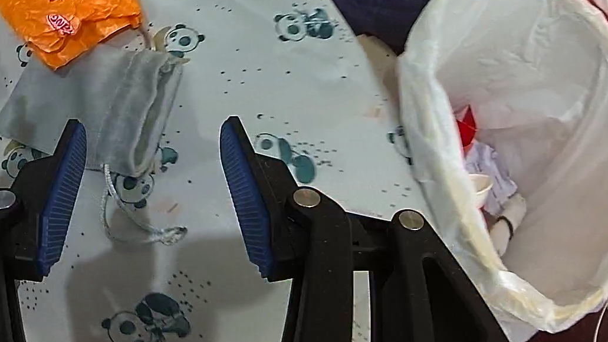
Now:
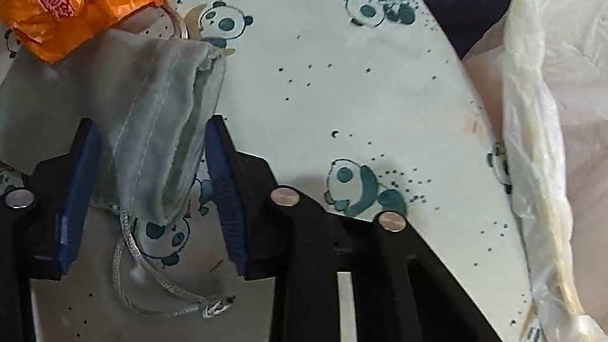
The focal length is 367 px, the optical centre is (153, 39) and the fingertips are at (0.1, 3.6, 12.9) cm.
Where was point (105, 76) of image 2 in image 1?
[95, 76]
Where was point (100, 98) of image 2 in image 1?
[91, 92]
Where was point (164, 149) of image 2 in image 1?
[136, 123]
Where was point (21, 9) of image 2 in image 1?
[35, 28]
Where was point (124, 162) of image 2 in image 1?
[108, 133]
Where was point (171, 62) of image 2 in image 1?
[142, 66]
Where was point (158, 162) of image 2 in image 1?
[131, 132]
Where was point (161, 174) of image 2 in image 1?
[133, 140]
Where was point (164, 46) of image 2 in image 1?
[138, 56]
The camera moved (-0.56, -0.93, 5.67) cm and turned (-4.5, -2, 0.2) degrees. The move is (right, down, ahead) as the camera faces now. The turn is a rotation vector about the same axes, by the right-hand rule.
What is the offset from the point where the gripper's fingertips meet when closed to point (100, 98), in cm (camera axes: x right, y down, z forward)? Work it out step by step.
Match in image 1: (91, 92)
Lens distortion: small
Without the rotation = (91, 92) rotated by (4.5, 2, -0.2) degrees = (105, 63)
Parallax in y = 63 - 98 = -35 px
Pixels from centre = 63 - 39 = 24 px
Depth = (focal length * move down - pixels from centre * move ahead) / parallax = (367 * (-0.93) - 24 * 5.67) / (-35) = (-341.31 - 136.08) / (-35) = -477.39 / (-35) = 13.6 cm
Right of the camera = (x - centre x) * depth / focal length = (100 - 153) * 13.6 / 367 = -2.0 cm
Down from the camera = (y - centre y) * depth / focal length = (98 - 39) * 13.6 / 367 = 2.2 cm
Offset = (right, down, depth) - fingertips = (-2.0, 2.2, 13.6) - (0.1, 3.6, 12.9) = (-2.1, -1.4, 0.7) cm
Is that point where the fingertips would close? maybe
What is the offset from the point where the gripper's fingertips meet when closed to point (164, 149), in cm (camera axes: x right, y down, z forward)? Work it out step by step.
Match in image 1: (136, 123)
Lens distortion: small
Without the rotation = (136, 123) rotated by (4.5, 2, -0.2) degrees = (149, 93)
Parallax in y = 93 - 149 = -56 px
Pixels from centre = 93 - 39 = 54 px
Depth = (focal length * move down - pixels from centre * move ahead) / parallax = (367 * (-0.93) - 54 * 5.67) / (-56) = (-341.31 - 306.18) / (-56) = -647.49 / (-56) = 11.6 cm
Right of the camera = (x - centre x) * depth / focal length = (164 - 153) * 11.6 / 367 = 0.3 cm
Down from the camera = (y - centre y) * depth / focal length = (149 - 39) * 11.6 / 367 = 3.5 cm
Offset = (right, down, depth) - fingertips = (0.3, 3.5, 11.6) - (0.1, 3.6, 12.9) = (0.2, -0.1, -1.3) cm
Is that point where the fingertips would close? yes
